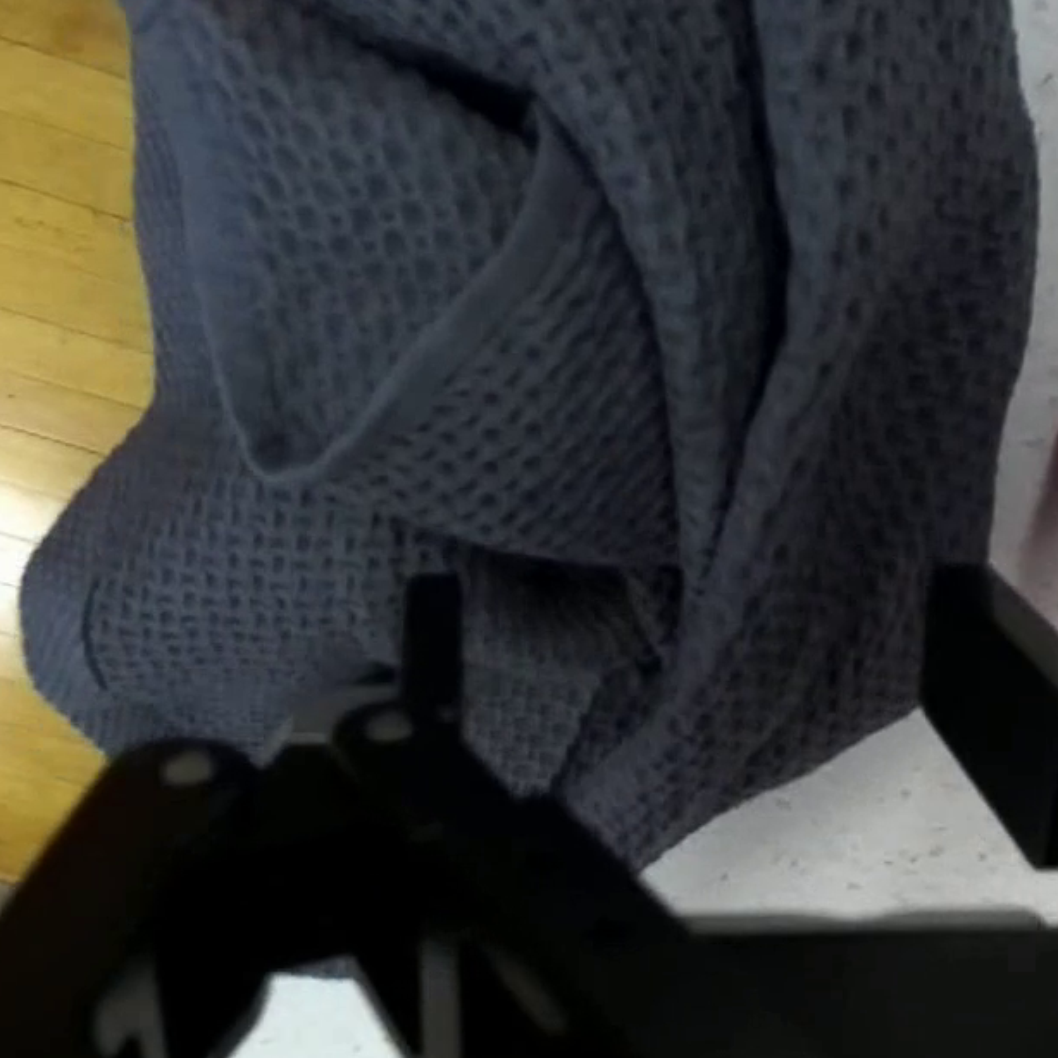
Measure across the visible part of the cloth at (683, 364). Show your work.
Physical size ≈ 14.4 cm
Endpoints: (150, 298), (1003, 404)
Size in the image = √((1003 - 150)² + (404 - 298)²) = 860 px
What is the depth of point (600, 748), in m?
0.24
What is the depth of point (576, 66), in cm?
15.4
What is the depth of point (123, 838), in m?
0.10
